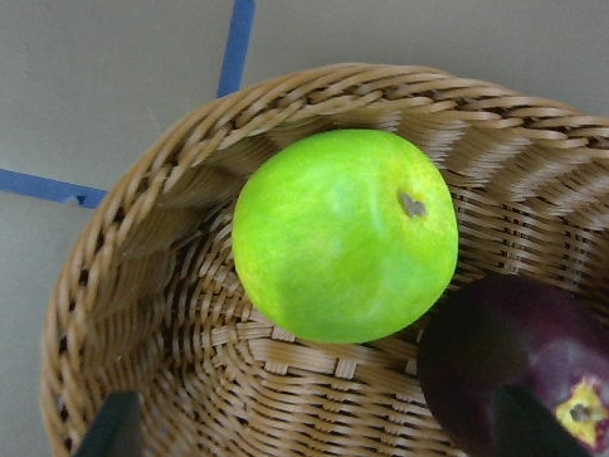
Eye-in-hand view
Alignment to the basket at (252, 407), two components please: lateral and vertical. -> left 0.8 inches, down 2.3 inches
The basket — how far ahead of the fingertips along the approach axis? -> 4.4 inches
